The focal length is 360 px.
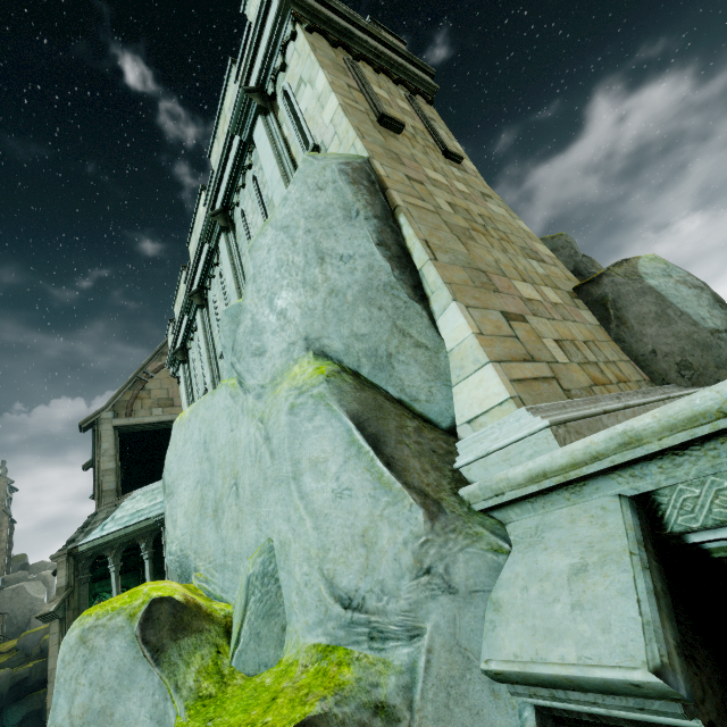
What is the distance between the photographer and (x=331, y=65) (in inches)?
247

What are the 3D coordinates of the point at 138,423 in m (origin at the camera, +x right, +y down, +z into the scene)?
(-11.01, 2.91, 17.75)

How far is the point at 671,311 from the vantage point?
5281 mm

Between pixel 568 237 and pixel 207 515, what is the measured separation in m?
8.12

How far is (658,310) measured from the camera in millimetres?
5289

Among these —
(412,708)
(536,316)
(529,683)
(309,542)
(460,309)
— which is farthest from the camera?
(536,316)

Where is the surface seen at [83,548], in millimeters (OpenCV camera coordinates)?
(-10465, 6899, 13586)

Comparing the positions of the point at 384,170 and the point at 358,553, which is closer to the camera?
the point at 358,553

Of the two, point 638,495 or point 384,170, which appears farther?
point 384,170

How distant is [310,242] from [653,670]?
4.11 meters

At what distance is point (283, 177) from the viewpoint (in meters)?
6.55

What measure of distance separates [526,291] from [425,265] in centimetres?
166

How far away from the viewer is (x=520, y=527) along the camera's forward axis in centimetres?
227

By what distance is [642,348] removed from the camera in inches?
200

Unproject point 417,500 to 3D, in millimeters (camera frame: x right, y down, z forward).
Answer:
(362, 919, 2439)

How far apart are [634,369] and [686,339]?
1.08 meters

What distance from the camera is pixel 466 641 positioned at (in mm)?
2074

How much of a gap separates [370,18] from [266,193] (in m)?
5.52

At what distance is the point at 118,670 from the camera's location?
8.50 ft

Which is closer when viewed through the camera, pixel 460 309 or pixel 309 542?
pixel 309 542

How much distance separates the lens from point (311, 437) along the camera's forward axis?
2984 mm

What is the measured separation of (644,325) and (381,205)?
4162mm

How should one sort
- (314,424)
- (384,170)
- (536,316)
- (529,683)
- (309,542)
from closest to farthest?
1. (529,683)
2. (309,542)
3. (314,424)
4. (536,316)
5. (384,170)
